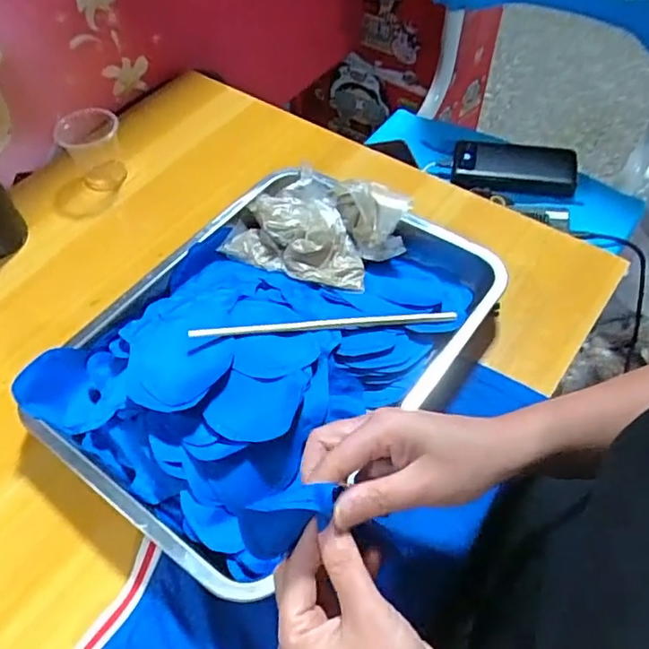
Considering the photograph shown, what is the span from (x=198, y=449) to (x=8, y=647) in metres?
0.18

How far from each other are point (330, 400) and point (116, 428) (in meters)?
0.17

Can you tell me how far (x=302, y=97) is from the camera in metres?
1.42

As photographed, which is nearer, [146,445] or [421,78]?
[146,445]

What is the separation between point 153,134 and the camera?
2.965 ft

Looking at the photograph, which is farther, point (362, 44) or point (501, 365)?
point (362, 44)

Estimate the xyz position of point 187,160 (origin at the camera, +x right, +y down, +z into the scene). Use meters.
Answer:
(-0.182, -0.219, 0.749)

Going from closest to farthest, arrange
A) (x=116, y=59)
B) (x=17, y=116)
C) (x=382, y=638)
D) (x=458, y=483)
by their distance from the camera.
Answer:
(x=382, y=638)
(x=458, y=483)
(x=17, y=116)
(x=116, y=59)

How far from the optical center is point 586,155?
238.4 cm

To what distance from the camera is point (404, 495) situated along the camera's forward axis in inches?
12.25

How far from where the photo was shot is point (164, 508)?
39.6 cm

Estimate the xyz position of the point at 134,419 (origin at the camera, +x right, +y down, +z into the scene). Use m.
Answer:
(-0.146, 0.072, 0.431)

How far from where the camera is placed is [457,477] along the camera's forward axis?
0.31m

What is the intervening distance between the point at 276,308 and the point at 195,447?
5.43 inches

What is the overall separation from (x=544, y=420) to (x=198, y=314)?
0.28m

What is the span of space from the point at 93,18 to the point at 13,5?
119 mm

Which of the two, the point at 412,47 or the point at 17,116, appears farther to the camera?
the point at 412,47

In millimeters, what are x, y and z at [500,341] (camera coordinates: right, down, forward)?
(165, 16, 527)

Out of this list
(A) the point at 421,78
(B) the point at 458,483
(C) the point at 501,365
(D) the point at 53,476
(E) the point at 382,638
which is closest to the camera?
(E) the point at 382,638

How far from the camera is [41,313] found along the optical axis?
0.55 metres

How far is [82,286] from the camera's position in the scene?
0.57 metres

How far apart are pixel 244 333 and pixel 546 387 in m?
0.27

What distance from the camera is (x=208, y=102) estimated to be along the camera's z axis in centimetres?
85.4
